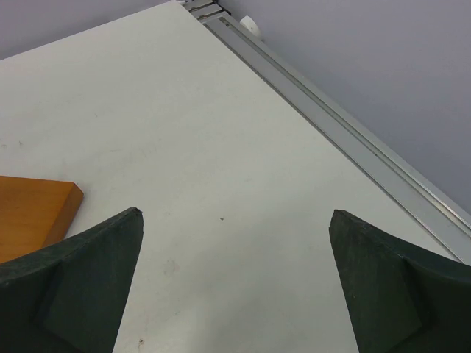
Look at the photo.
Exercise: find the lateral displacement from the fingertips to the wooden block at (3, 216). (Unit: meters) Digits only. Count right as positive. -0.189
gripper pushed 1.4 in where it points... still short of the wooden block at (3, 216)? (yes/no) Yes.
